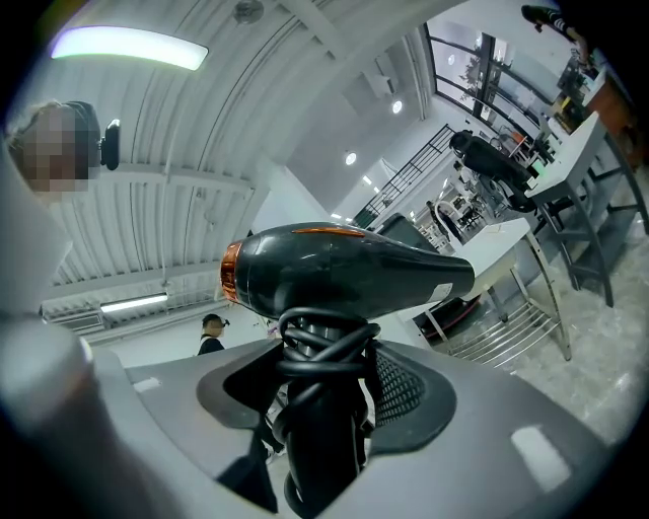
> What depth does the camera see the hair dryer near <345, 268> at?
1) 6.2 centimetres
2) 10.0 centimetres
2
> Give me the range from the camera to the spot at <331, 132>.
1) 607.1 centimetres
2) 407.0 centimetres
2
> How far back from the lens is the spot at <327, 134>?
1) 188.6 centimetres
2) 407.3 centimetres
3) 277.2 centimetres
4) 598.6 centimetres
2
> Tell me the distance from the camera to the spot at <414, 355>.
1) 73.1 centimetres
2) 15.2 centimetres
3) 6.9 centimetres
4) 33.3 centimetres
3
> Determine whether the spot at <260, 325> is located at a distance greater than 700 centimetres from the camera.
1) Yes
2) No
2
